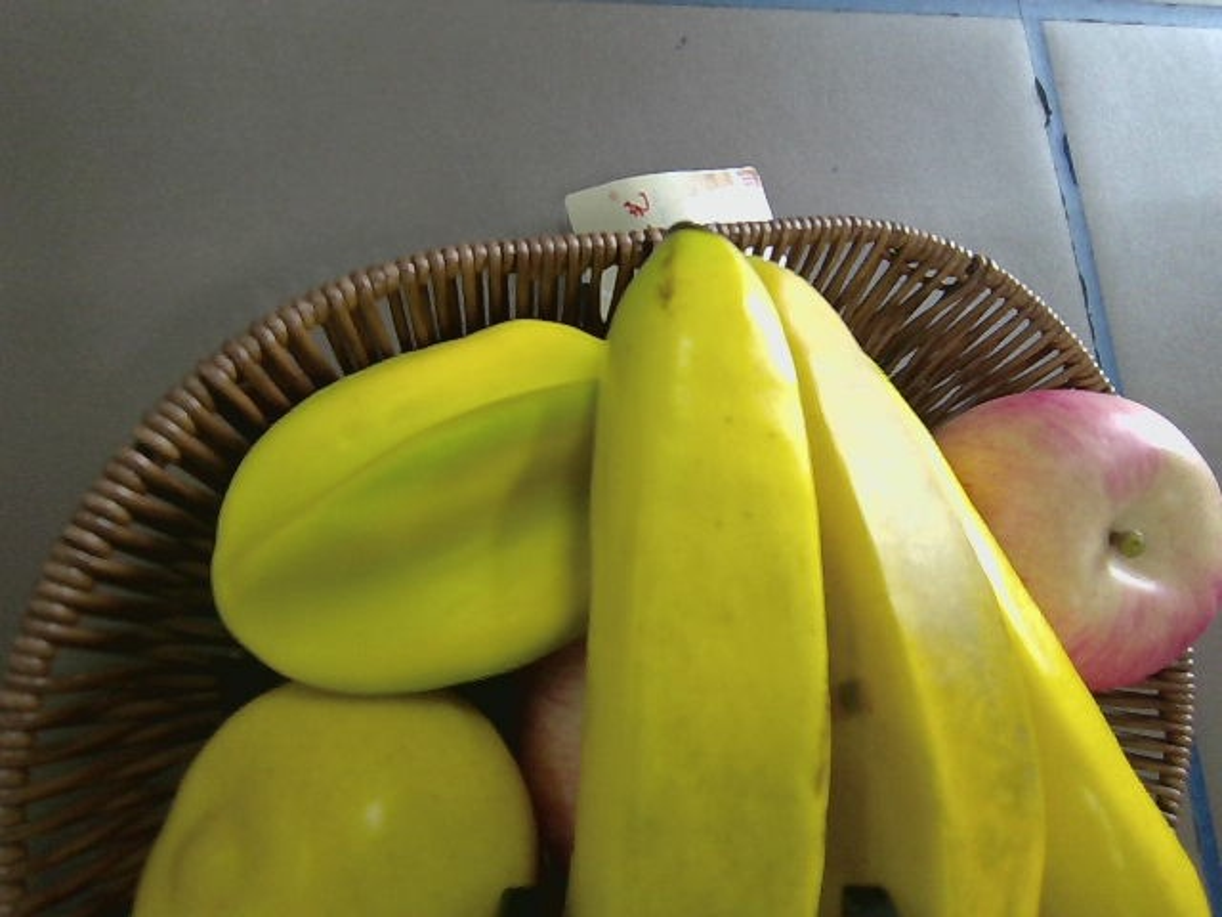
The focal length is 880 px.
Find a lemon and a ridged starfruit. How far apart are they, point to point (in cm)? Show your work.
Lemon: pixel (323, 805), depth ≈ 14.7 cm
Ridged starfruit: pixel (401, 572), depth ≈ 15.8 cm
Difference across the image ≈ 3.9 cm
Depth difference = 15.8 - 14.7 = 1.1 cm
Straight-line distance = sqrt(difference across the image^2 + depth difference^2) = sqrt(3.9^2 + 1.1^2) = 4.1 cm
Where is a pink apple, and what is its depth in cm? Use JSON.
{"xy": [1091, 537], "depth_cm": 21.2}
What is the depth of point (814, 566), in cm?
14.2
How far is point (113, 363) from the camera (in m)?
0.203
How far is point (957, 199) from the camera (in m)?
0.313
